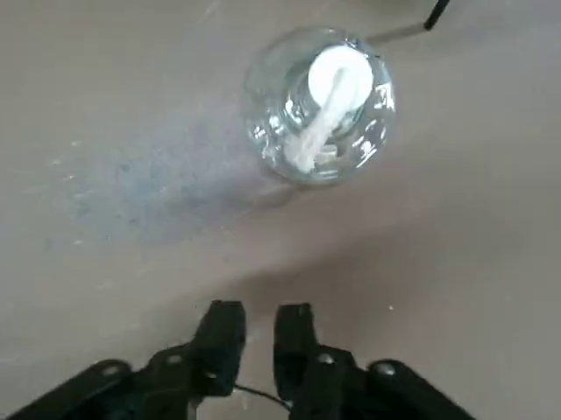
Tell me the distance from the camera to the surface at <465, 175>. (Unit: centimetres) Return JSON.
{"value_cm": 22.3}
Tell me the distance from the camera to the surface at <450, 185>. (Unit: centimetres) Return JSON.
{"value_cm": 22.4}
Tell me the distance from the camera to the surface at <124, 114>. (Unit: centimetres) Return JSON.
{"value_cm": 21.1}
